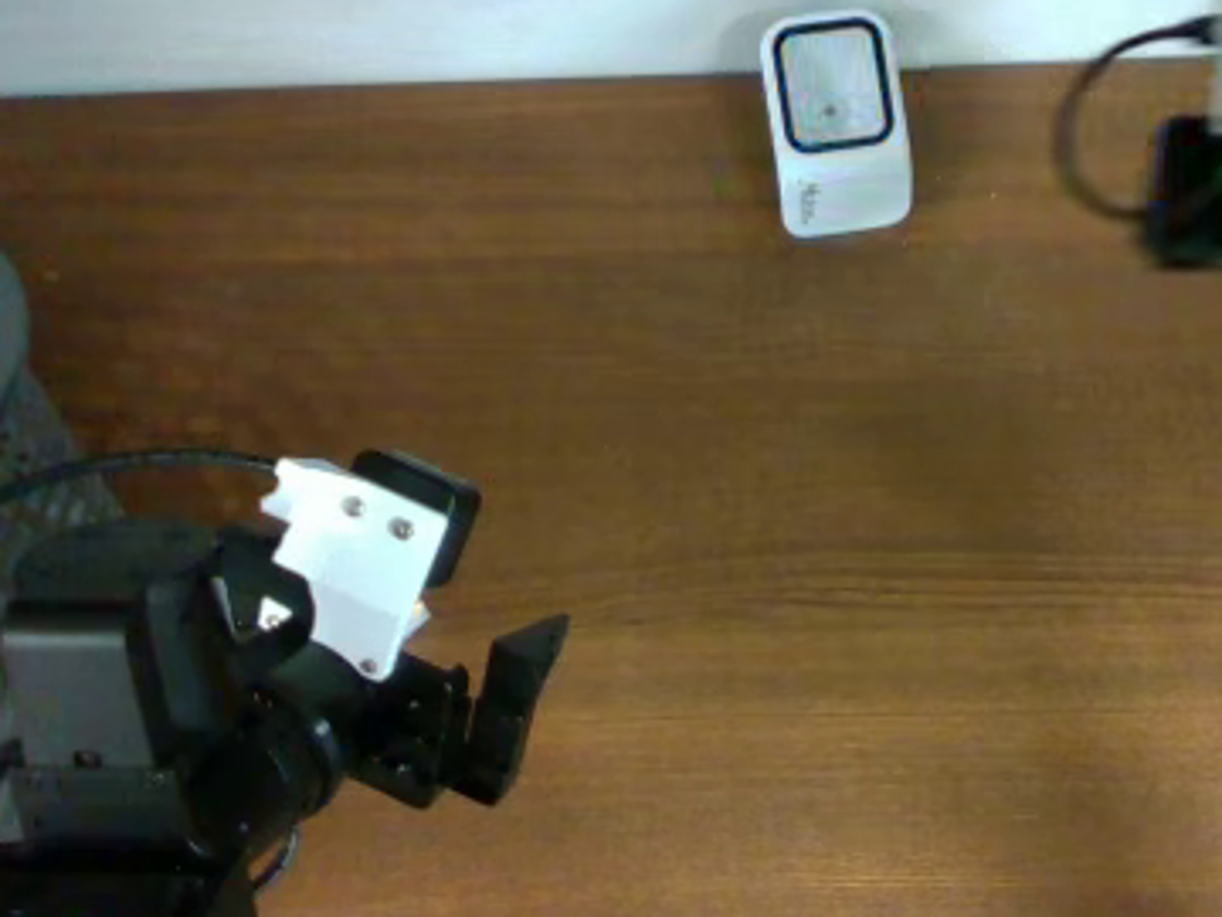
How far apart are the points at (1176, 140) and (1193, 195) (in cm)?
2.6
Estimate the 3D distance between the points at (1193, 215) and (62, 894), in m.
0.539
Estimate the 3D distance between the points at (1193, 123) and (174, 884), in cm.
53.7
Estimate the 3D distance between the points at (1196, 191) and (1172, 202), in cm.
1.3
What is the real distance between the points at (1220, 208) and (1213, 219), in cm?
0.6
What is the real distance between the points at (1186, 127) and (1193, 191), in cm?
3.0
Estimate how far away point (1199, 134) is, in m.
0.718
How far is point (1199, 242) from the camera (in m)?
0.718
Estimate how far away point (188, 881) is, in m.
0.447
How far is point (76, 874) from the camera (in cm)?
44.2
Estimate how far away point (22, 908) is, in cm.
42.9
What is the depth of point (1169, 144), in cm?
71.6
